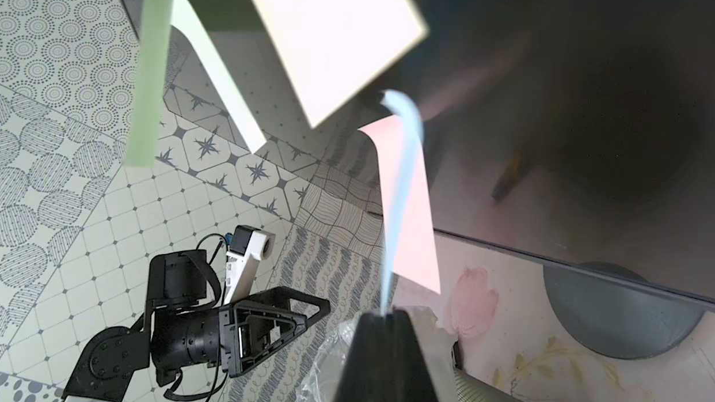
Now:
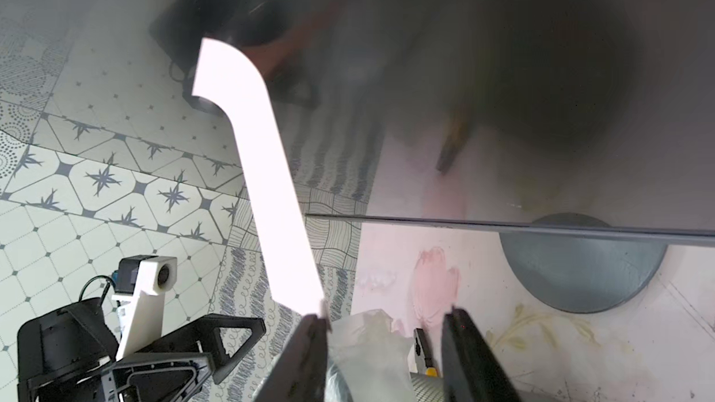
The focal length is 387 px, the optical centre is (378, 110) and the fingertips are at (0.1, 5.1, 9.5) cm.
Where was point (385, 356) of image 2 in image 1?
[432, 344]
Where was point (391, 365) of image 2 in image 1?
[438, 352]
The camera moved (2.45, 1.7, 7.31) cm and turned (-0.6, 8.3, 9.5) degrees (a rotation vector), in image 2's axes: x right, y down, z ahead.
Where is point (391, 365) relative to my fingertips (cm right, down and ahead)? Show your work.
In image 1: (438, 352)
Lens distortion: small, but non-square pixels can throw off triangulation
Depth by eye ~ 26.4 cm
Right of the camera ~ 0.9 cm
Down from the camera ~ 16.2 cm
Offset = (right, down, depth) - fingertips = (0.9, 16.2, 26.4) - (0.1, 5.1, 9.5) = (0.8, 11.1, 16.9) cm
Between the fingers? no
